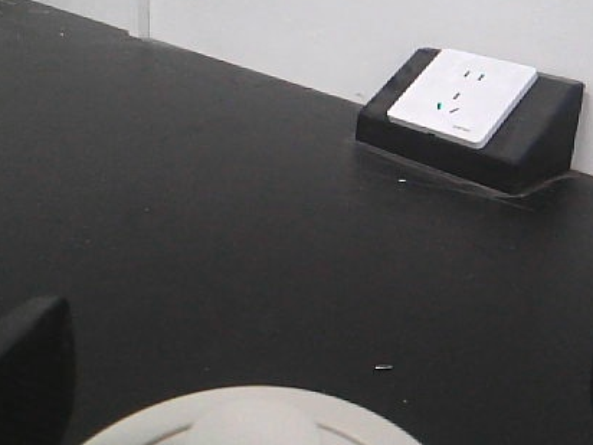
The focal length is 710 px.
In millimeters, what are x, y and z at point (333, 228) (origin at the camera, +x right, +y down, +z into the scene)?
(21, 3, 418)

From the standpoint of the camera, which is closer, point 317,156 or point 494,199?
point 494,199

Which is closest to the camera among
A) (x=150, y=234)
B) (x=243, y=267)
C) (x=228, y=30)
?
(x=243, y=267)

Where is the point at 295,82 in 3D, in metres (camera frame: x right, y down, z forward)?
(-0.001, -0.145, 0.724)

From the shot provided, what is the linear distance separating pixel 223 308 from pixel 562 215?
239mm

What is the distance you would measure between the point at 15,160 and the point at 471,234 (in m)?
0.306

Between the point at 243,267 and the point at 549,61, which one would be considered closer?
the point at 243,267

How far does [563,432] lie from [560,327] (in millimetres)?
74

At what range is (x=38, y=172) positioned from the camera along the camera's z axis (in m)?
0.474

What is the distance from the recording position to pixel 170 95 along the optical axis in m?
0.653

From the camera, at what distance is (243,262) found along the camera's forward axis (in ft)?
1.233

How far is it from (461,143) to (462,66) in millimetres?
82

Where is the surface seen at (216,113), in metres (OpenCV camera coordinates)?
(-0.069, -0.095, 0.611)

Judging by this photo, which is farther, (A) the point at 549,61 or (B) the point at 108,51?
(B) the point at 108,51

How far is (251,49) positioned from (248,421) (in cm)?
67.9

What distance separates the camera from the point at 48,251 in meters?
0.377

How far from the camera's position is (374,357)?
305mm

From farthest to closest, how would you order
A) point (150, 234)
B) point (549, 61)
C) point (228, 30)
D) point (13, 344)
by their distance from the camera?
1. point (228, 30)
2. point (549, 61)
3. point (150, 234)
4. point (13, 344)

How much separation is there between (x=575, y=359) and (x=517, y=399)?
0.145 ft

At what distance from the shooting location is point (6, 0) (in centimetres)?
104.5

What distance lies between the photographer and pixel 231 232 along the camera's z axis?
1.337 ft

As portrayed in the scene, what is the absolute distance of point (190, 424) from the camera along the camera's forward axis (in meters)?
0.144

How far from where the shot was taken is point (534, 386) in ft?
0.961
